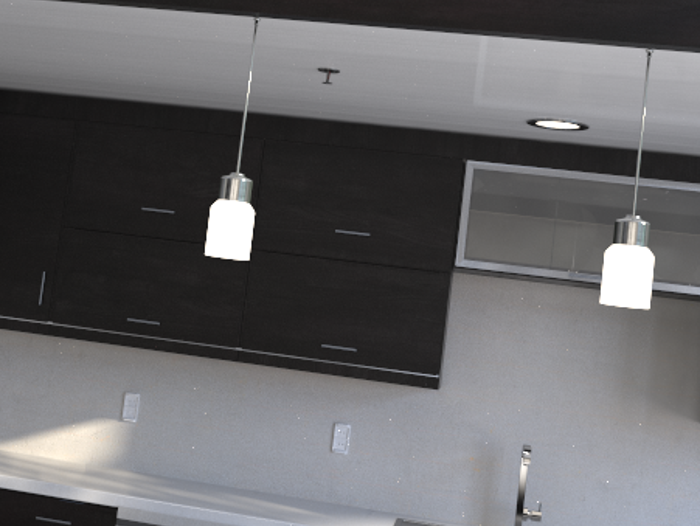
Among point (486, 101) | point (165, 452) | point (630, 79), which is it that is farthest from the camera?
point (165, 452)

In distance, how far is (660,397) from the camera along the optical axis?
518cm

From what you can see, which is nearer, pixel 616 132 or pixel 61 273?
pixel 616 132

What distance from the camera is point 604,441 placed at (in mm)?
5192

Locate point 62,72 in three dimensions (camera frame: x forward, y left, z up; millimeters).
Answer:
(4614, 980, 652)

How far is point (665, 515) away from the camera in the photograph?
5.16 meters

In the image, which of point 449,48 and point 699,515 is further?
point 699,515

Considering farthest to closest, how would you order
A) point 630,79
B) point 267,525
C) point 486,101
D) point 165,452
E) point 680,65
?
point 165,452 → point 267,525 → point 486,101 → point 630,79 → point 680,65

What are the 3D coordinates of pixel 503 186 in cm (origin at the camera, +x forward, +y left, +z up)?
(494, -53, 27)

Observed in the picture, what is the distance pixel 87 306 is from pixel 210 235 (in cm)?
210

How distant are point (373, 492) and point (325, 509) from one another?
0.27 m

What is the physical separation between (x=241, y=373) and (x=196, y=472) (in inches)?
16.4

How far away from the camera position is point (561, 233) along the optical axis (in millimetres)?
4911

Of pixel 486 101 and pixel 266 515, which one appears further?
pixel 266 515

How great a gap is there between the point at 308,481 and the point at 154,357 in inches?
29.7

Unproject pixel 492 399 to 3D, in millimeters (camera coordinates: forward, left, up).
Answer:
(5236, -518, -500)

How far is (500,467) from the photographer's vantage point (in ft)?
17.1

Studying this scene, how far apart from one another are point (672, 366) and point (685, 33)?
2.47 m

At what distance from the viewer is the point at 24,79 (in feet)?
16.0

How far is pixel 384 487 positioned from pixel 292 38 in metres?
2.18

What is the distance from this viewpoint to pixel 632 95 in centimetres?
394

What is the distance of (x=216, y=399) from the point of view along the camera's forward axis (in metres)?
5.33

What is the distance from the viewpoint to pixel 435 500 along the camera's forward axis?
5.23 meters
